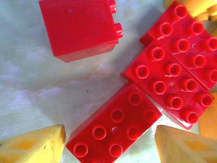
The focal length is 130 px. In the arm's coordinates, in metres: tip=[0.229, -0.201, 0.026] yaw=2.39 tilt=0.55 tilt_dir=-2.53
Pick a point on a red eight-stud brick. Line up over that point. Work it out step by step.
Red eight-stud brick: pixel (115, 124)
Spot straight below the gripper: (110, 122)
Gap right in the picture ≈ 0.003 m
Gap up in the picture ≈ 0.001 m
Picture right, in the arm's axes = (cos(yaw), sin(yaw)) = (cos(2.39), sin(2.39)) = (-0.731, 0.683)
Picture up, in the arm's axes = (-sin(yaw), cos(yaw)) = (-0.683, -0.731)
Move = gap right * picture right + gap up * picture up = 0.003 * (-0.731, 0.683) + 0.001 * (-0.683, -0.731) = (-0.003, 0.001) m
New position = tip + move = (0.229, -0.201) + (-0.003, 0.001) = (0.226, -0.200) m
Distance to move = sqrt((-0.003)^2 + 0.001^2) = 0.003 m
Lined up before moving (within 0.02 m)? 0.003 < 0.02, so yes
